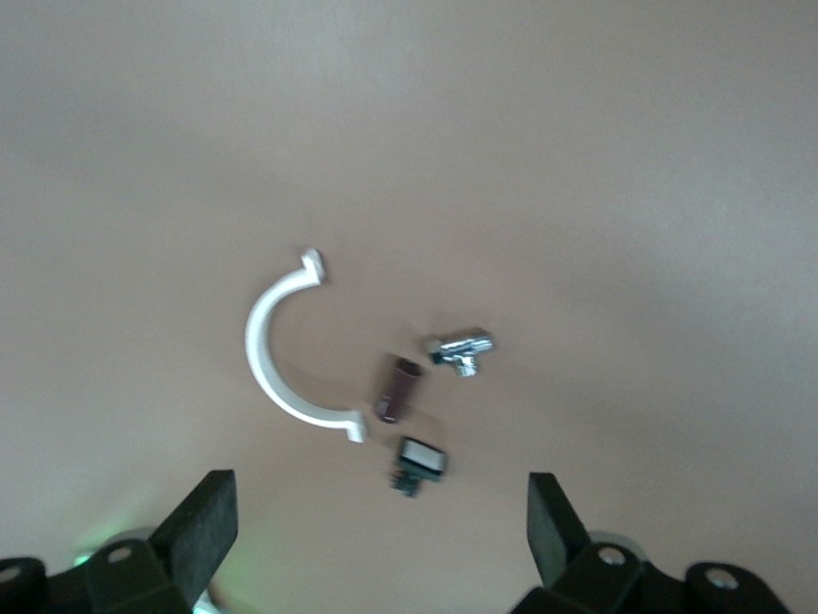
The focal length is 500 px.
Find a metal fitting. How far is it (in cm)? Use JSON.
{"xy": [458, 348], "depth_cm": 47.0}
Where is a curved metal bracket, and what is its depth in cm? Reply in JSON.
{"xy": [311, 275], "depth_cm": 46.1}
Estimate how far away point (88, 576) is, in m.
0.10
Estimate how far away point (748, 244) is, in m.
0.43
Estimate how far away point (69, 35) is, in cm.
43.6
